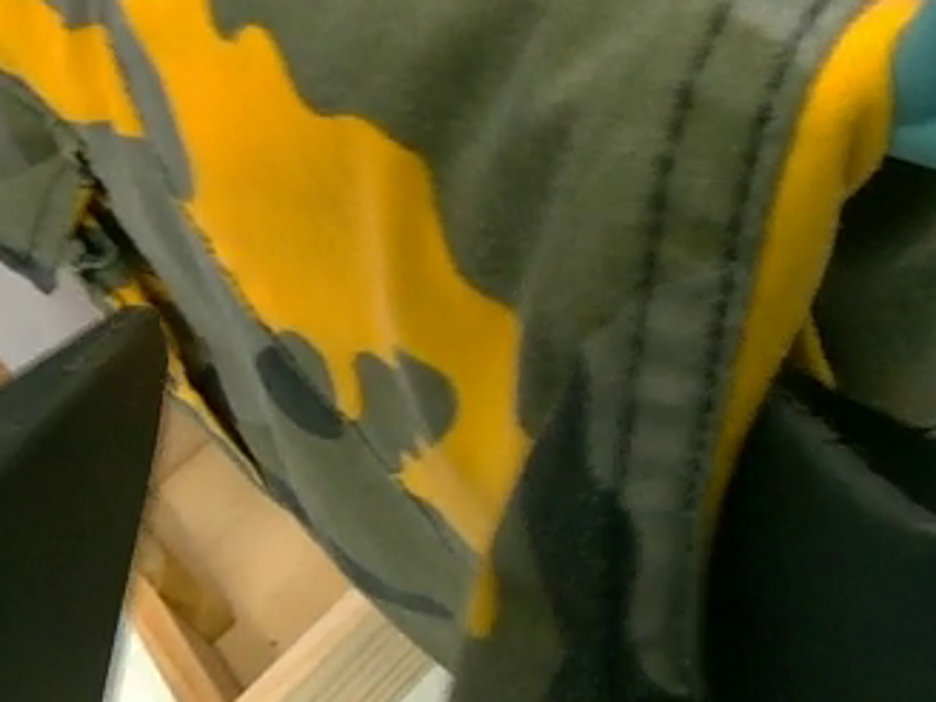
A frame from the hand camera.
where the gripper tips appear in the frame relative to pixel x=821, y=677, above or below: above
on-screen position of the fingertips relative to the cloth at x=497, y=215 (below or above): below
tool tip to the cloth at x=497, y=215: 0.05 meters
